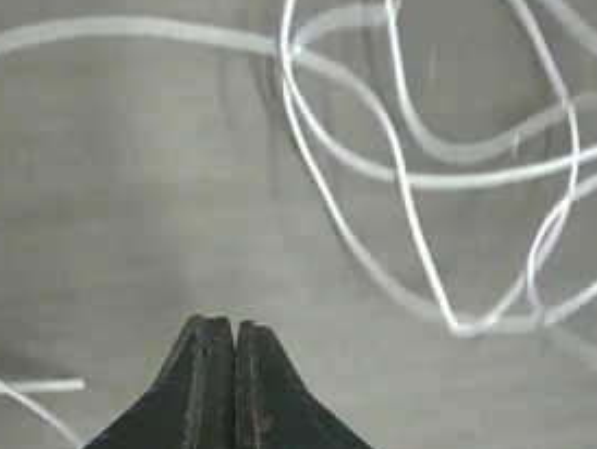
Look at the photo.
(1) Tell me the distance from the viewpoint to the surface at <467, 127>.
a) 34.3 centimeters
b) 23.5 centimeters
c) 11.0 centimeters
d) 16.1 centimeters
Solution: b
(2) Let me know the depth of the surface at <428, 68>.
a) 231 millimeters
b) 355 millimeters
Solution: a
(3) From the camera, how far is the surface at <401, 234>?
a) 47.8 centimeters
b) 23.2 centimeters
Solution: b
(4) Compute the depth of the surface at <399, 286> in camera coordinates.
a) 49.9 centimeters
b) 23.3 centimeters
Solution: b
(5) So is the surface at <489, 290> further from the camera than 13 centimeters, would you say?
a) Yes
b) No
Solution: a
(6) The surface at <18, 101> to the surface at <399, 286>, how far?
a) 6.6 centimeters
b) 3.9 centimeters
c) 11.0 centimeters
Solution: c
